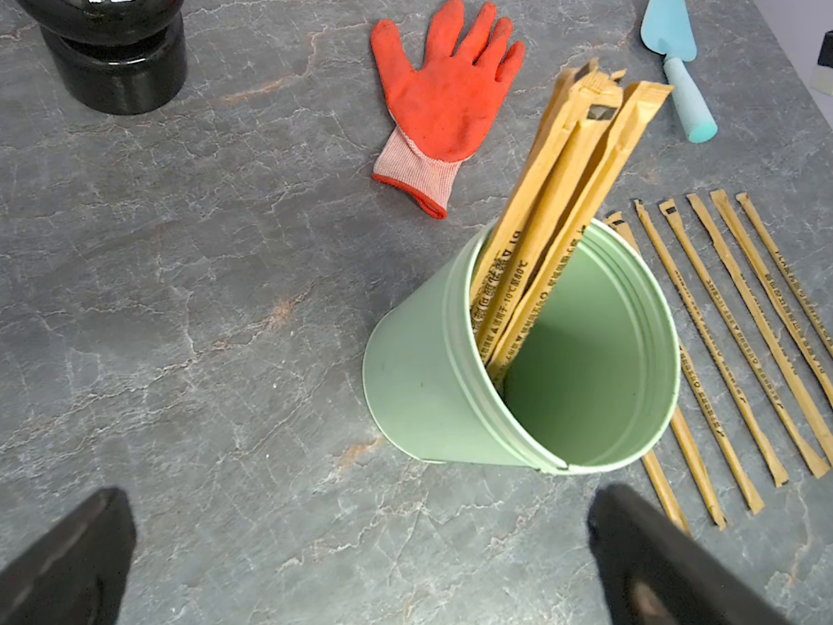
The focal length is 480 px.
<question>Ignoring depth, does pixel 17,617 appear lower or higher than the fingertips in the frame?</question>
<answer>In the frame, pixel 17,617 appears lower than the fingertips.</answer>
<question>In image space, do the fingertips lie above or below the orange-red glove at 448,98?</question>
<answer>The fingertips appear below the orange-red glove at 448,98 in the shot.</answer>
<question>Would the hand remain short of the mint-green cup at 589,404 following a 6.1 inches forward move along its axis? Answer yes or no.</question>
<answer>no</answer>
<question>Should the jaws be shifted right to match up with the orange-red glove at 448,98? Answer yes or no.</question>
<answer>yes</answer>
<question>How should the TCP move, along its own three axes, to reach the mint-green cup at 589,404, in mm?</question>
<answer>In the end effector's own frame, reaching the mint-green cup at 589,404 takes a move of 121 millimetres right, 90 millimetres down and 120 millimetres forward.</answer>
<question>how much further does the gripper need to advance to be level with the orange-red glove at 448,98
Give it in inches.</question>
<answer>Looking down the gripper's axis, the fingertips are behind the orange-red glove at 448,98 by 14.5 inches.</answer>
